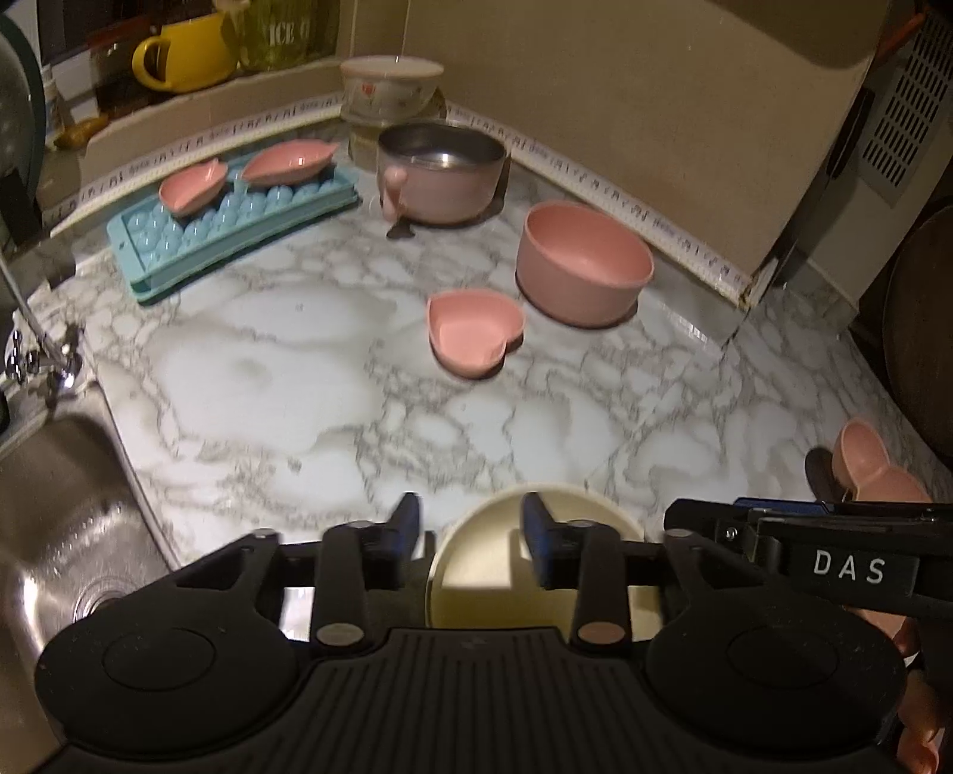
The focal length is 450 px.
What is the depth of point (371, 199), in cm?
42.0
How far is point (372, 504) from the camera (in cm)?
24.2
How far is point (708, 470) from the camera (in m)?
0.293
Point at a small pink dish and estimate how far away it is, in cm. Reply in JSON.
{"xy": [190, 189], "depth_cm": 32.7}
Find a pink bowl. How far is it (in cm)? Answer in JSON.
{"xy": [600, 262], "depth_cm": 38.5}
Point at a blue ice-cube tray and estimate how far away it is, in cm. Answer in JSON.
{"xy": [160, 251], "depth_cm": 30.2}
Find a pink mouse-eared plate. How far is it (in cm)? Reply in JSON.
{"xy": [475, 326], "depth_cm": 32.9}
